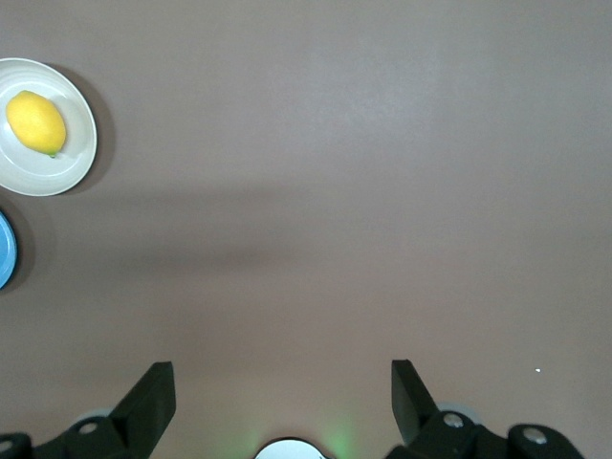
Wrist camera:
lemon position in the image ... (36, 122)
camera-to-spot at pixel (316, 22) distance (meters) ... 0.539
